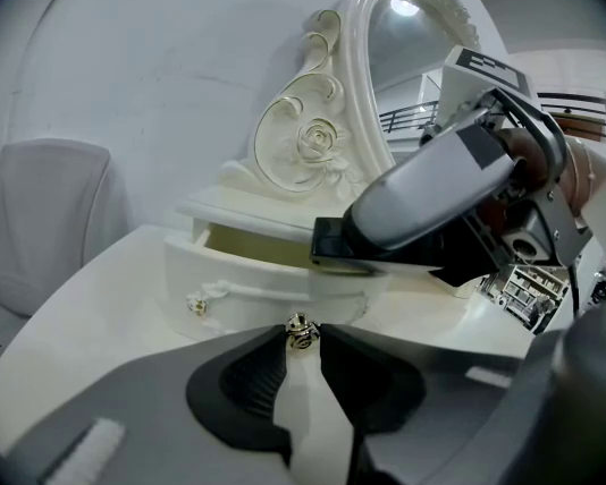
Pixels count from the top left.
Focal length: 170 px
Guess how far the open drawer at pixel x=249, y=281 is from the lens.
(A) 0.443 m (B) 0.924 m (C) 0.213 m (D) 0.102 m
(D) 0.102 m
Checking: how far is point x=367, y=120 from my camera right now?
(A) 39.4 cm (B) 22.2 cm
(B) 22.2 cm
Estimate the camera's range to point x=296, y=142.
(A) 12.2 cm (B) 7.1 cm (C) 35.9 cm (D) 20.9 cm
(D) 20.9 cm
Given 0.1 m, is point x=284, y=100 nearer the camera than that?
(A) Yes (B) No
(B) No
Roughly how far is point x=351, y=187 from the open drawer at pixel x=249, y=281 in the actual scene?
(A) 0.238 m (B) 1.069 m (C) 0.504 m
(A) 0.238 m
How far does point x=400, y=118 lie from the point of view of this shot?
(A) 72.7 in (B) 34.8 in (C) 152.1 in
(C) 152.1 in
